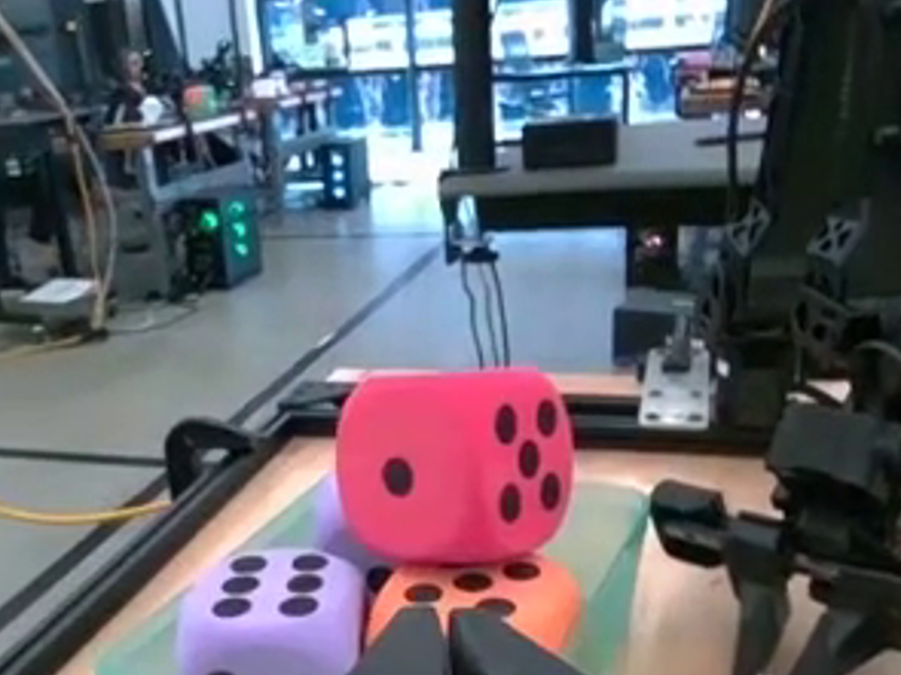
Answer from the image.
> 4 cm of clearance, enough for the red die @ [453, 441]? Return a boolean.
False
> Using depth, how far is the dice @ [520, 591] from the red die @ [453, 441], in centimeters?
About 6.8 cm
